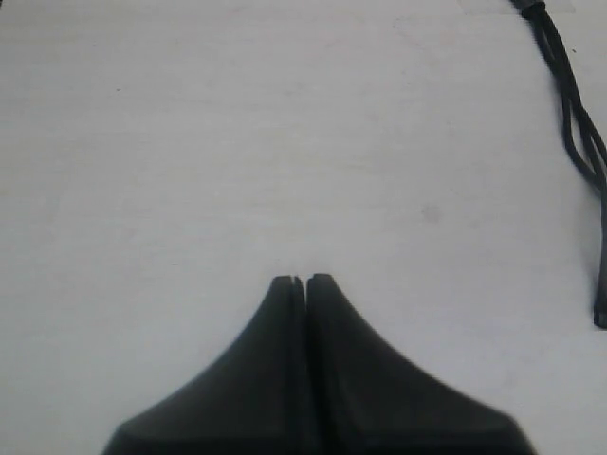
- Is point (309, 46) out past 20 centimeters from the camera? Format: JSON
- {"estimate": true}
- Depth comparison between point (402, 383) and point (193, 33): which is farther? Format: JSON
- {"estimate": "point (193, 33)"}
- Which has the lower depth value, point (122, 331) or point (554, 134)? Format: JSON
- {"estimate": "point (122, 331)"}
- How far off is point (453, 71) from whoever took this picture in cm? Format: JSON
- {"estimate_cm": 48.4}
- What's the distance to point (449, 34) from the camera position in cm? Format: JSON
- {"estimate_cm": 51.2}
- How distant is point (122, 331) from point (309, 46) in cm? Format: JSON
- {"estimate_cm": 32.6}
